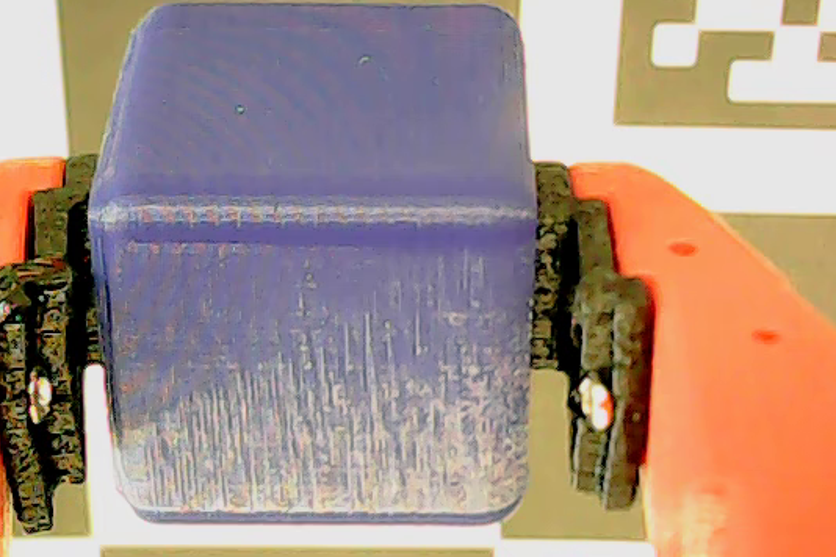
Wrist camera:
the cube - width = 4.6 cm
the cube range from camera = 10.6 cm
